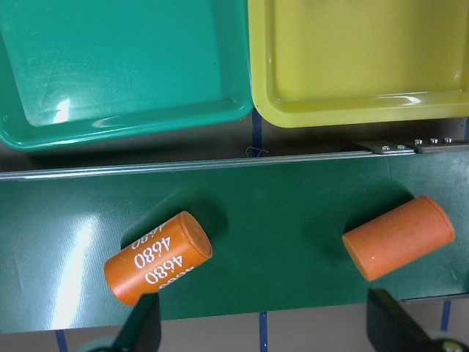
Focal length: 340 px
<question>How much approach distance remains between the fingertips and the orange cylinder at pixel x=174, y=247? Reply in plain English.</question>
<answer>Approx. 10.9 centimetres.</answer>
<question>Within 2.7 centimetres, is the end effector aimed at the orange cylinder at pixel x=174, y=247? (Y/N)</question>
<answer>N</answer>
